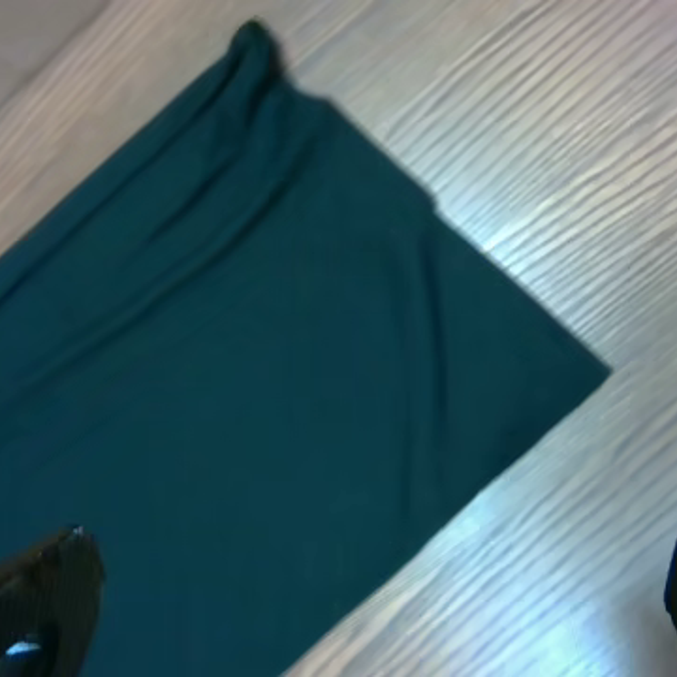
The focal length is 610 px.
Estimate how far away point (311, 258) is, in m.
0.469
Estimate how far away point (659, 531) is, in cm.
40.5
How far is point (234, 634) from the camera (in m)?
0.467
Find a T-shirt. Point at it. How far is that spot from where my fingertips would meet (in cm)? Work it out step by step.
Where the fingertips would meet: at (382, 559), depth ≈ 9.5 cm
T-shirt: at (236, 377), depth ≈ 47.8 cm
Forward = object depth − fingertip depth = 47.8 − 9.5 = 38.3 cm
Right of the fingertips ≈ -11.6 cm
Down from the fingertips ≈ -0.3 cm
Distance = √(forward² + right² + down²) = √(38.3² + (-11.6)² + (-0.3)²) = 40.0 cm
